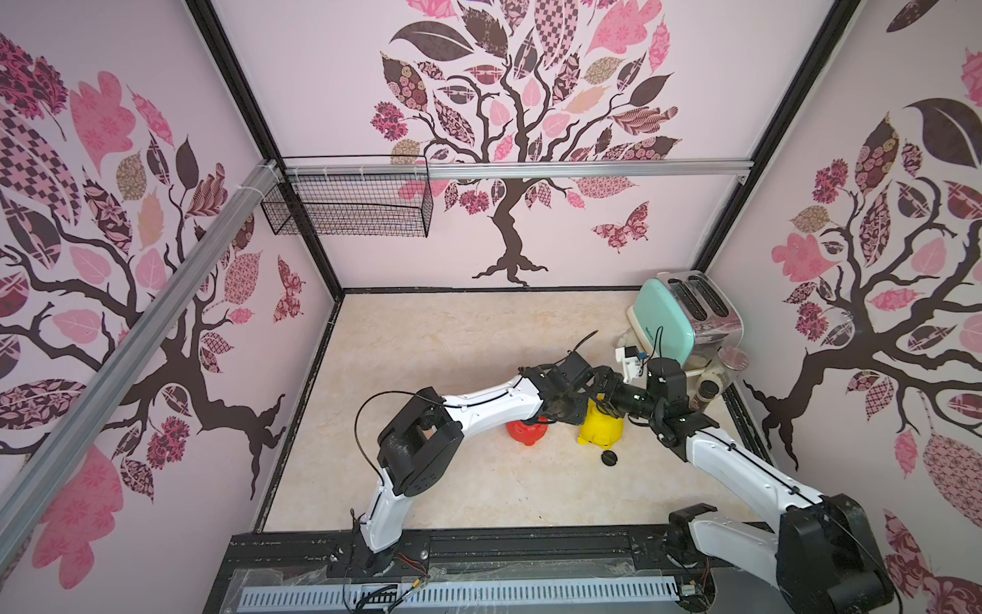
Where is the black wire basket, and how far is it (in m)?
(341, 197), 0.968 m
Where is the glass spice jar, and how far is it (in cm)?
(730, 360), 87.8 cm
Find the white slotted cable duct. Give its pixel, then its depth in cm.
(333, 597), 70.7 cm
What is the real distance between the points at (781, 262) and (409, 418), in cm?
92.0
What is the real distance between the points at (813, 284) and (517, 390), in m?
0.700
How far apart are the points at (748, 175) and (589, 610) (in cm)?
106.5
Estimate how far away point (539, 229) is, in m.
1.126
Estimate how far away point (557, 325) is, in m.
1.149
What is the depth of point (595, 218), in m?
1.095
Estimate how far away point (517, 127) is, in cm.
88.9
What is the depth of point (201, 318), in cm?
70.4
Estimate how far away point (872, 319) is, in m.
0.672
